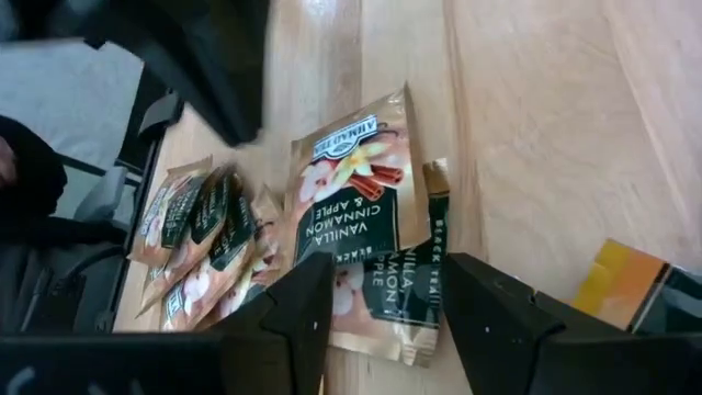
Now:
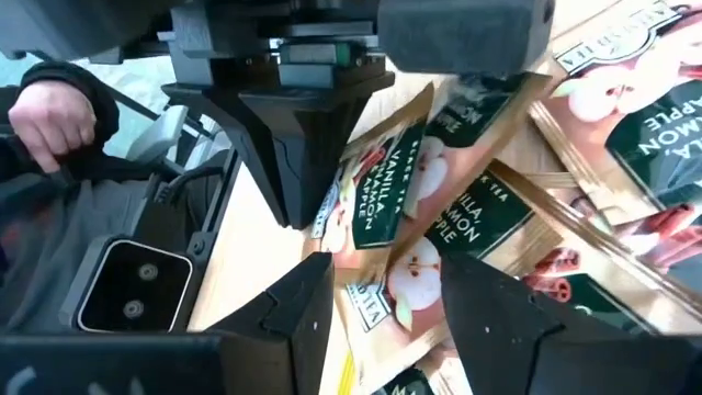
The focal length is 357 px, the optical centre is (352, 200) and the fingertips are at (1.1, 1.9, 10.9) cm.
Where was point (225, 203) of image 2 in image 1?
[124, 281]
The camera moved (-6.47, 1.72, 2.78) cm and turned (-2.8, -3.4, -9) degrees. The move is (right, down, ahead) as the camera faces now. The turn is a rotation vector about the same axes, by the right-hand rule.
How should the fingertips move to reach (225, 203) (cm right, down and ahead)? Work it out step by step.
Match in image 1: (124, 281)
Lens distortion: small
Corrected for the turn = (124, 281) rotated by (2.8, 3.4, 9) degrees = (146, 227)
Parallax in x = 146 - 225 = -79 px
Pixels from centre = 146 - 352 = -206 px
Depth = (focal length * move right - pixels from centre * move ahead) / parallax = (357 * (-6.47) - (-206) * 2.78) / (-79) = (-2309.79 - (-572.68)) / (-79) = -1737.11 / (-79) = 22.0 cm
Right of the camera = (x - centre x) * depth / focal length = (225 - 352) * 22.0 / 357 = -7.8 cm
Down from the camera = (y - centre y) * depth / focal length = (203 - 200) * 22.0 / 357 = 0.2 cm
From the fingertips = (right, down, depth) - fingertips = (-7.8, 0.2, 22.0) - (1.1, 1.9, 10.9) = (-8.9, -1.7, 11.1) cm
If I closed now, would that point be between the fingertips? no
